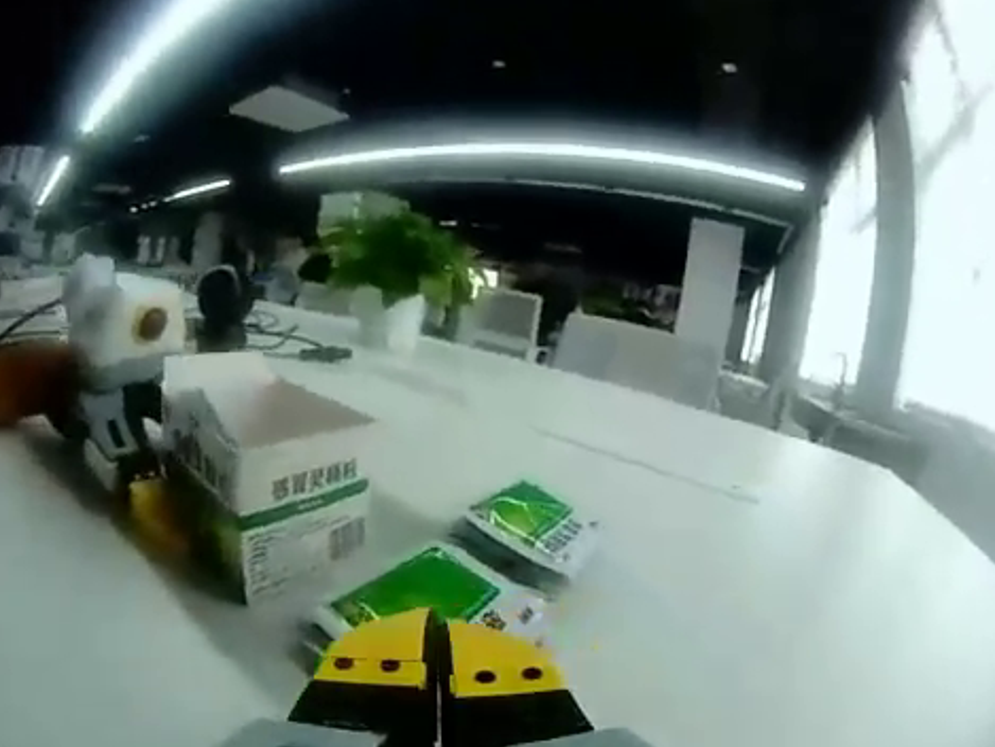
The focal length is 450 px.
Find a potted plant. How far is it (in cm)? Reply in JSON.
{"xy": [397, 259], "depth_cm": 88.8}
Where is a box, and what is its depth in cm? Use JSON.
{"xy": [266, 461], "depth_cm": 15.7}
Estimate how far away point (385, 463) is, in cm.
35.5
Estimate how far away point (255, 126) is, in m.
3.470
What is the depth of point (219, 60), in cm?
238.1
